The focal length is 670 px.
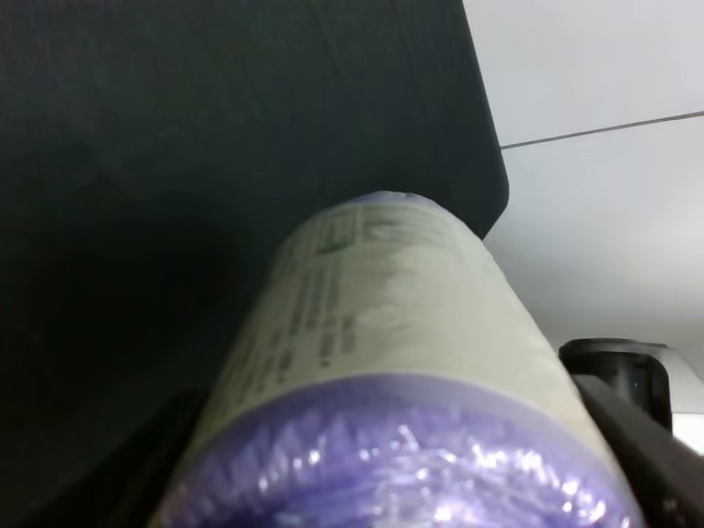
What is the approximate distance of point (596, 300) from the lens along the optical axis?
73.2 centimetres

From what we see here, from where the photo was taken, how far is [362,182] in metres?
0.502

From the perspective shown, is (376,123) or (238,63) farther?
(376,123)

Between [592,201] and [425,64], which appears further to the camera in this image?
[592,201]

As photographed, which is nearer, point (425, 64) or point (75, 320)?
point (75, 320)

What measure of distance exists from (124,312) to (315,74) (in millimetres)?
220

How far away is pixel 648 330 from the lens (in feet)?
2.368

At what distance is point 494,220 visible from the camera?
683 millimetres

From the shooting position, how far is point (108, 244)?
0.329 metres

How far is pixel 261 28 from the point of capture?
0.425 m

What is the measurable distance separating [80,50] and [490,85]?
0.420 meters

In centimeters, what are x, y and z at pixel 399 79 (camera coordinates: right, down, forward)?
(4.0, -14.8, 54.7)

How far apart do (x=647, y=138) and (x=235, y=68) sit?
371 mm

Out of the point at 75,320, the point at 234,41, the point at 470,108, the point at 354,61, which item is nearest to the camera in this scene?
the point at 75,320

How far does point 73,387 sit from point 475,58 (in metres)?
0.479

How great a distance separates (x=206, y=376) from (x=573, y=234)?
17.79 inches

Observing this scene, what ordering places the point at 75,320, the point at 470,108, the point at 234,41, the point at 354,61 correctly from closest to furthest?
the point at 75,320, the point at 234,41, the point at 354,61, the point at 470,108

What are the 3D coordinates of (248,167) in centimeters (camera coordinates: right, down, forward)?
(-6.3, -5.7, 40.8)

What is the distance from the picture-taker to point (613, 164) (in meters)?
0.618

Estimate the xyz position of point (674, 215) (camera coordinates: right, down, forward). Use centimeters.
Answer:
(29.6, -4.2, 61.8)

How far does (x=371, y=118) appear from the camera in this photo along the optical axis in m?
0.514

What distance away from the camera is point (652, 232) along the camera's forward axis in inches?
25.27

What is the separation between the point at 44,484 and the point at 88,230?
4.56 inches
